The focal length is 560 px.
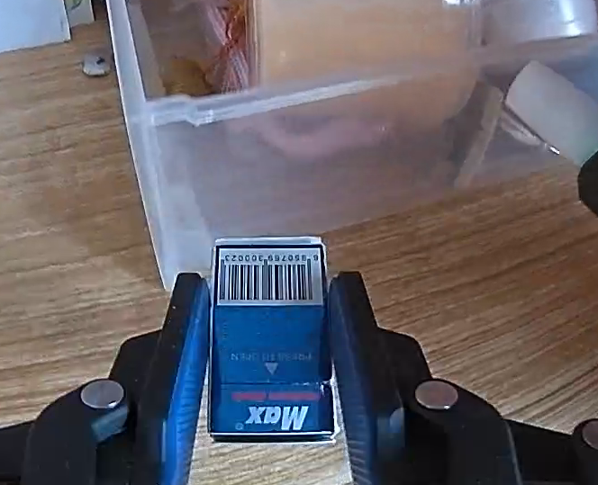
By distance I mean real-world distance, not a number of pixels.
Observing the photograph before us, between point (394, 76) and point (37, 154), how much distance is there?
15.0cm

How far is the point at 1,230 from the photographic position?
18.4 centimetres

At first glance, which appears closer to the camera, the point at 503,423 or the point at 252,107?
the point at 503,423

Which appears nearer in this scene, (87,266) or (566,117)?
(566,117)

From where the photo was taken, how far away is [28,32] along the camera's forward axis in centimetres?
23.9

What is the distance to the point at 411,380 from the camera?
0.296 ft

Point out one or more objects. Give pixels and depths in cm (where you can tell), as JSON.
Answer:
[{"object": "peach jar", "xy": [353, 11], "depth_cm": 14.6}, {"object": "clear plastic bin", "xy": [182, 119]}]

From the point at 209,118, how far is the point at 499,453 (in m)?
0.092

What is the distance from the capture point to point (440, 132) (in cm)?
16.6

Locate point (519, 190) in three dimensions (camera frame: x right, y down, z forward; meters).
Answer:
(0.091, -0.019, 0.215)

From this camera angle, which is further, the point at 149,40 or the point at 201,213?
the point at 149,40

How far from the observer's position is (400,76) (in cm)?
13.6

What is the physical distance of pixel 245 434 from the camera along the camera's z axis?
0.112 m

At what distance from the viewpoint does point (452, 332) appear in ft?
0.585

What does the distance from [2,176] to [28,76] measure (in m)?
0.064

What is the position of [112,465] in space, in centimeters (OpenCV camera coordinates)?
(-2.6, 3.3, 7.3)

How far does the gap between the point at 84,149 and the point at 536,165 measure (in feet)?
0.613

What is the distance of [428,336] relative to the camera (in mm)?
177
